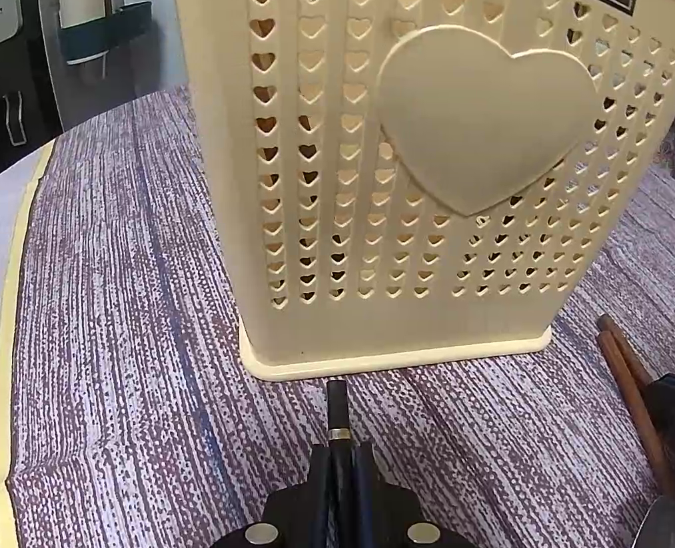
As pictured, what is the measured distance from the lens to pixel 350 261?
0.113m

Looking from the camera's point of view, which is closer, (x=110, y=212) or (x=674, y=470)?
(x=674, y=470)

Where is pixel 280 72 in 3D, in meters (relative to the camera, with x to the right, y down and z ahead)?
(-0.011, -0.040, 0.073)

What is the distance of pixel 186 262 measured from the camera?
0.621 feet

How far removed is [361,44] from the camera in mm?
70

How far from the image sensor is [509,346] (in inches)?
6.06

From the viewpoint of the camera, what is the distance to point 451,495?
112mm

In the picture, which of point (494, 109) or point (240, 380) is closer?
point (494, 109)

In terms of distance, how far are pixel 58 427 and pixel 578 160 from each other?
0.194 m

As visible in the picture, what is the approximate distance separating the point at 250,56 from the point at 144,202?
7.71 inches

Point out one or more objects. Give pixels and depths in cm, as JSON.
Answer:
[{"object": "cream holder", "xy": [407, 170], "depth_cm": 9.3}, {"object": "black-handled utensil", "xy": [338, 410], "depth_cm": 13.2}, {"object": "table", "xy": [107, 337], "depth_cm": 15.5}]

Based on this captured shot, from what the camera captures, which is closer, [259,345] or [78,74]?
[259,345]

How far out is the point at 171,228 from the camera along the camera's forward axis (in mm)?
211

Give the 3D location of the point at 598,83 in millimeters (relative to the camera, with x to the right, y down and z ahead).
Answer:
(62, -50, 77)

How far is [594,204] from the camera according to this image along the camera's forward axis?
10.7 centimetres

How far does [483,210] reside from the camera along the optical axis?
103 millimetres

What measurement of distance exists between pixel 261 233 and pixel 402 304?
0.052 m

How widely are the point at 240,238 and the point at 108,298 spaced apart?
0.358ft
